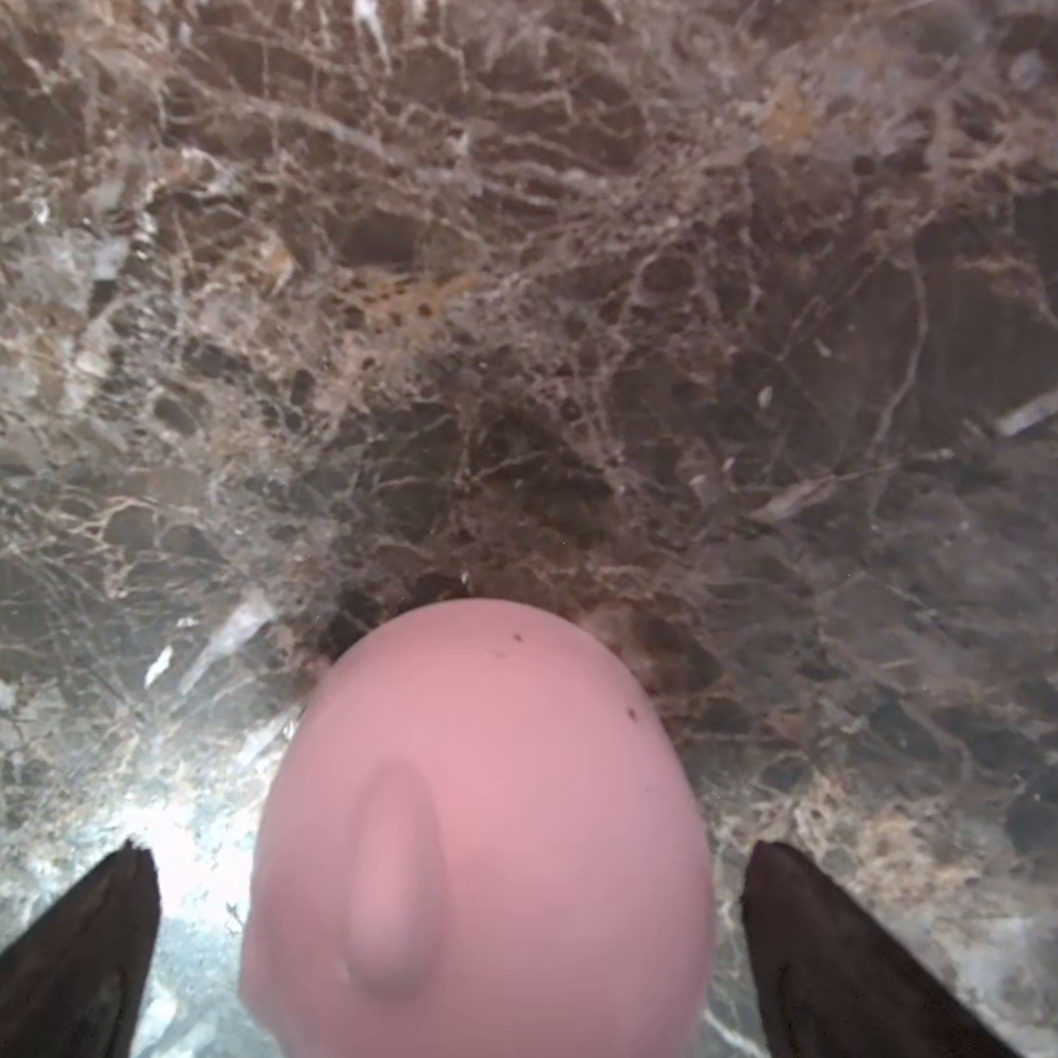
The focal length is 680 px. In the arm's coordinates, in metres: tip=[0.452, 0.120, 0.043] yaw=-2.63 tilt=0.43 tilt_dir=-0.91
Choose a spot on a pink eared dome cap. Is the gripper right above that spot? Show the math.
Pink eared dome cap: at (475, 849)
Where the gripper would land: (442, 883)
Offset right in the picture ≈ 0.005 m
Offset up in the picture ≈ 0.017 m
Picture right, in the arm's axes = (cos(yaw), sin(yaw)) = (cos(-2.63), sin(-2.63)) = (-0.872, -0.490)
Picture up, in the arm's axes = (-sin(yaw), cos(yaw)) = (0.490, -0.872)
Move = offset right × picture right + offset up × picture up = 0.005 × (-0.872, -0.490) + 0.017 × (0.490, -0.872) = (0.004, -0.017) m
Goal = tip + move = (0.452, 0.120) + (0.004, -0.017) = (0.456, 0.103) m
Length of the move = √(0.004² + (-0.017)²) = 0.017 m
Lined up (within 0.02 m)? 0.017 < 0.02, so yes
